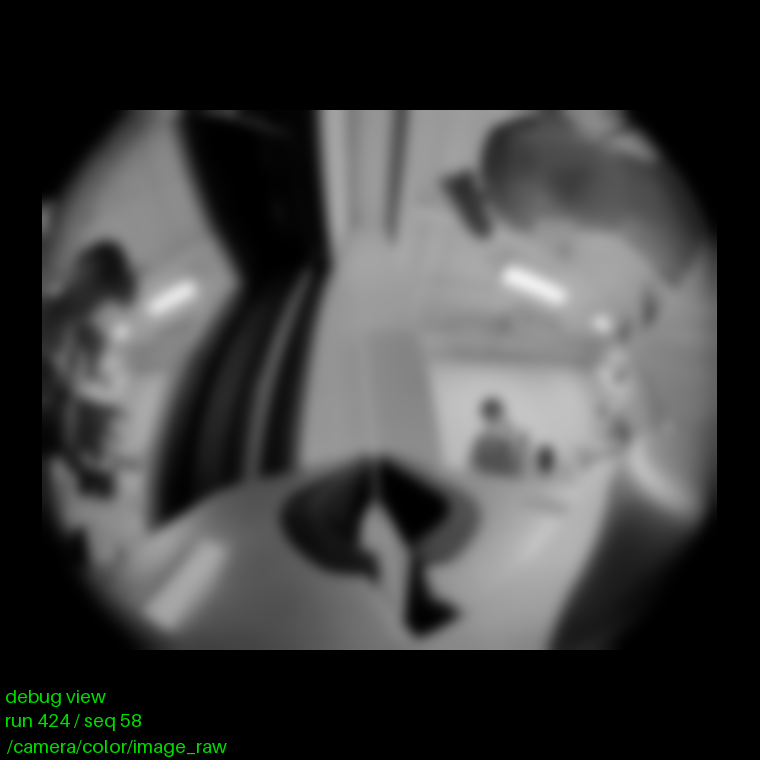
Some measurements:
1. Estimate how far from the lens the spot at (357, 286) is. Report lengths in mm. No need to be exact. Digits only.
425
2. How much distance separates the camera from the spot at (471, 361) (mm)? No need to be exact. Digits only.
2304
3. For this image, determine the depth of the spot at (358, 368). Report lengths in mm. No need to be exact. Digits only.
301
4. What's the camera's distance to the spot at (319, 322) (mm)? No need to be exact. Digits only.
352
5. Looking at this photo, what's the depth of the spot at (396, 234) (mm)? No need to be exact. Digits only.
1096
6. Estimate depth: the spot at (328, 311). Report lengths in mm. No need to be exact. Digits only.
370
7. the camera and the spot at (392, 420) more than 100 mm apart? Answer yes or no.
yes
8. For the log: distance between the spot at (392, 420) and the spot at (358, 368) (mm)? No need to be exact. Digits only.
115
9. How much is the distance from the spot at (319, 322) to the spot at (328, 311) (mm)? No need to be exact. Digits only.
40
